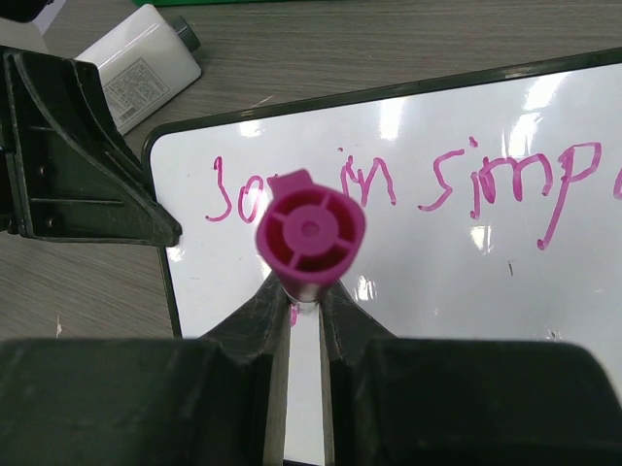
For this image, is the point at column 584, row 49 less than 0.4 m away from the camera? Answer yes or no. yes
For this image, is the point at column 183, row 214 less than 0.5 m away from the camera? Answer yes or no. yes
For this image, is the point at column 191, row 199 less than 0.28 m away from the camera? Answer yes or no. yes
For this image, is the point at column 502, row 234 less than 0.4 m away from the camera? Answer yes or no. yes
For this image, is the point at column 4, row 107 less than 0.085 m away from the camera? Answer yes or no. no
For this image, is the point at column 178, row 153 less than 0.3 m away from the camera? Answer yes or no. yes
